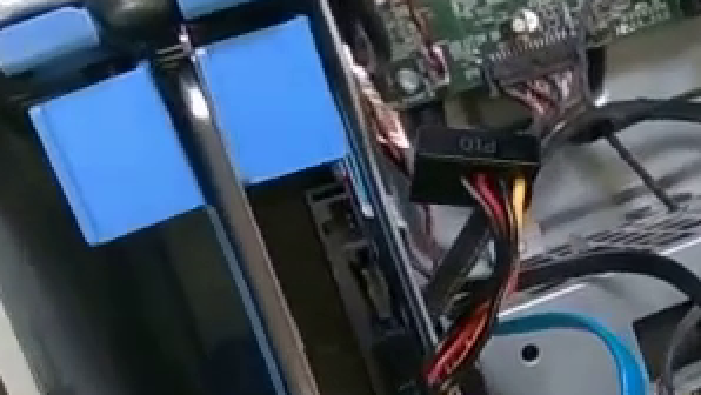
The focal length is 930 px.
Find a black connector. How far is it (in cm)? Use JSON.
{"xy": [445, 151], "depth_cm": 17.1}
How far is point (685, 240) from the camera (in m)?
0.257
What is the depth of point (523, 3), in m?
0.318
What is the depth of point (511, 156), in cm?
17.3
